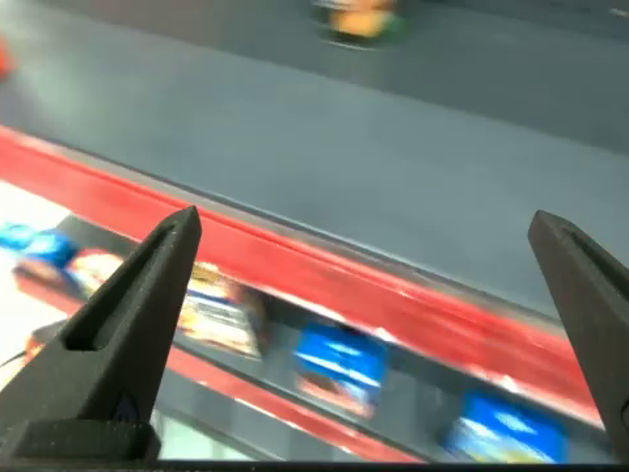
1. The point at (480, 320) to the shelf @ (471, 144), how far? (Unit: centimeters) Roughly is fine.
13 cm
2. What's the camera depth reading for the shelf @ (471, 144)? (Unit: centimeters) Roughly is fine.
31 cm
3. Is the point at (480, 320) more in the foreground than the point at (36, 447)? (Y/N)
N
